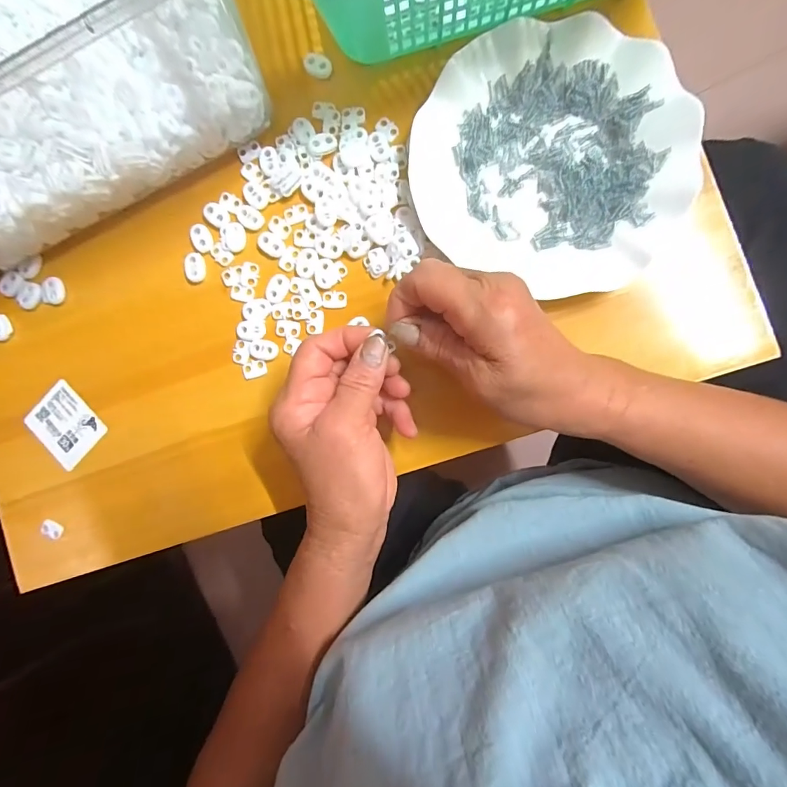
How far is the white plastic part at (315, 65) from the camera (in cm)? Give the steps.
Endpoints: (303, 65), (332, 65)
Actual span ≈ 2.2 cm
Span in pixels = 332 − 303 = 29 px
Focal length ≈ 420 px
Depth = focal length × actual span / span in pixels = 420 × 2.2 / 29 = 31.9 cm
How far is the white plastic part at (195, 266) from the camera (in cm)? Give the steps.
Endpoints: (195, 252), (195, 284)
Actual span ≈ 2.5 cm
Span in pixels = 284 − 252 = 32 px
Depth = focal length × actual span / span in pixels = 420 × 2.5 / 32 = 32.8 cm
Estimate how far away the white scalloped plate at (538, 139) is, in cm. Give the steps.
Endpoints: (408, 155), (701, 155)
Actual span ≈ 20.2 cm
Span in pixels = 701 − 408 = 293 px
Depth = focal length × actual span / span in pixels = 420 × 20.2 / 293 = 29.0 cm
